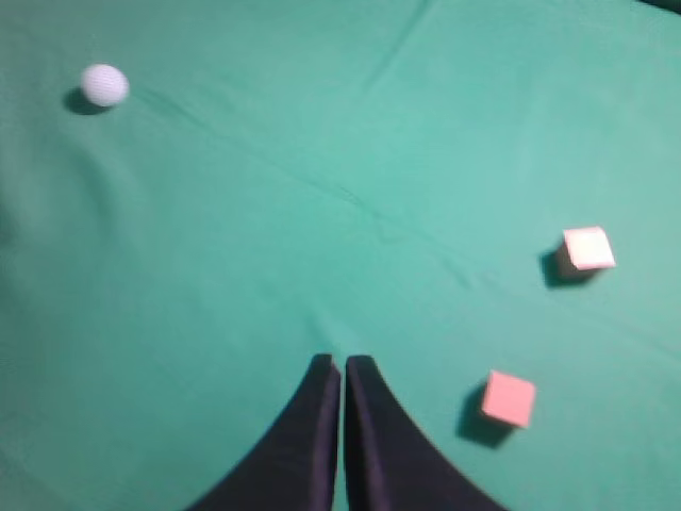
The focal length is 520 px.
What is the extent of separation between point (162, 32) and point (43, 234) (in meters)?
0.269

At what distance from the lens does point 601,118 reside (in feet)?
1.685

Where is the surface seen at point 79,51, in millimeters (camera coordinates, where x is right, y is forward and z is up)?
(-295, 590, 207)

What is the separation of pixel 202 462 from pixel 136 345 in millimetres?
113

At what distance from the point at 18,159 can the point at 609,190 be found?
0.565 metres

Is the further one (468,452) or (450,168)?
(450,168)

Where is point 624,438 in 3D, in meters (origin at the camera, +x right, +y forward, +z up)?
(0.207, 0.388, -0.149)

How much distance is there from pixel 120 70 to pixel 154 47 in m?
0.047

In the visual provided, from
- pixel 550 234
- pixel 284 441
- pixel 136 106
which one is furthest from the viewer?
pixel 136 106

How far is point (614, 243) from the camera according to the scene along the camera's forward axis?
456mm

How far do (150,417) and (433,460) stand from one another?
39.5cm

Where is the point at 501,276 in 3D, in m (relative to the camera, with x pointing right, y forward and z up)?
(0.137, 0.450, -0.034)

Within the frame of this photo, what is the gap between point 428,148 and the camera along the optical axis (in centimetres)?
51.2

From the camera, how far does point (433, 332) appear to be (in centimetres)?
43.2

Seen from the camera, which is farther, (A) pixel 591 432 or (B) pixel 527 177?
(B) pixel 527 177

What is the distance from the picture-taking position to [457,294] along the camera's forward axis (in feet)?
1.462

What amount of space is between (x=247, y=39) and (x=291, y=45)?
0.051 metres

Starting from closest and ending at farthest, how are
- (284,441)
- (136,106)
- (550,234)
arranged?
(284,441) < (550,234) < (136,106)

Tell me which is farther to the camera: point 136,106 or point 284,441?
point 136,106

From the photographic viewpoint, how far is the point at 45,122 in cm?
54.0

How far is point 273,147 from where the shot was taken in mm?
525

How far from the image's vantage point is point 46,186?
1.665 ft

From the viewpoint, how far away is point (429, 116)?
0.528 meters
